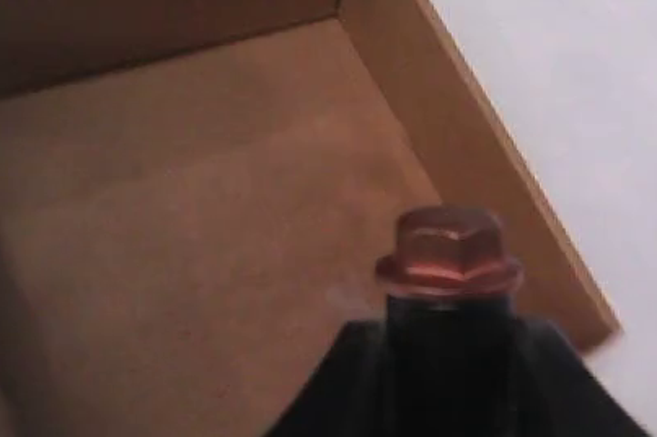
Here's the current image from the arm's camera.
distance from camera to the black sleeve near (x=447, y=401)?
103 mm.

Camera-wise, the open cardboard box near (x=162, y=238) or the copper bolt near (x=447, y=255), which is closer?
The copper bolt.

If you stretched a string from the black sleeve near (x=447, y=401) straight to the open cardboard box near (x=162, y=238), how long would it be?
136 mm.

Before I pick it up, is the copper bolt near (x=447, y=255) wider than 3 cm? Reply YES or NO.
NO.

